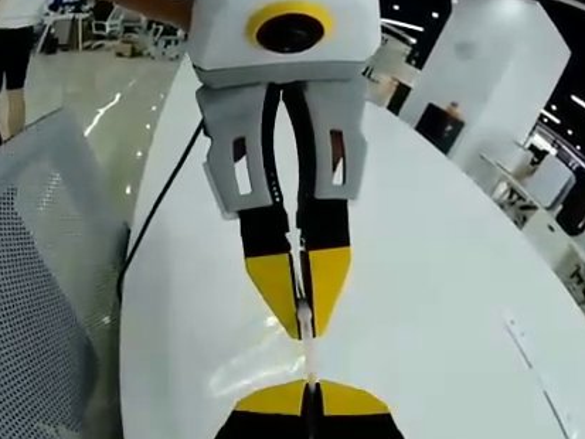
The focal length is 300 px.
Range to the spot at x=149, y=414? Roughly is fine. 7 inches
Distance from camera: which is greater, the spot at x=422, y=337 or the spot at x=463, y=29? the spot at x=463, y=29
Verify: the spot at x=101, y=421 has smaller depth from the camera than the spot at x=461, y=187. yes
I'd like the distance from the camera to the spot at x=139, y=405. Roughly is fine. 7 inches
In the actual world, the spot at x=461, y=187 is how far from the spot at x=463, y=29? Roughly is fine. 86 inches
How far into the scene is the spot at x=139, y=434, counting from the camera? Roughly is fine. 6 inches
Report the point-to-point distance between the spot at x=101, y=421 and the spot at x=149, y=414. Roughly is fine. 2 inches
